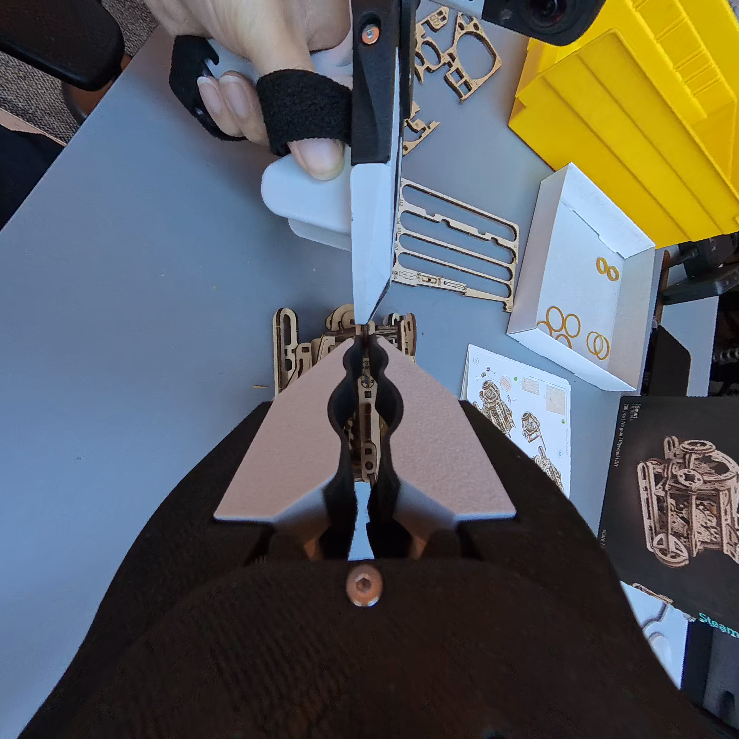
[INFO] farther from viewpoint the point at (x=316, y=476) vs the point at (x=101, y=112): The point at (x=101, y=112)
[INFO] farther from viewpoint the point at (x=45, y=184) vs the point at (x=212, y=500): The point at (x=45, y=184)
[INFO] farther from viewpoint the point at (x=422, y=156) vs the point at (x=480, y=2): The point at (x=422, y=156)
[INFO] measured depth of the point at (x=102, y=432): 17.1 cm
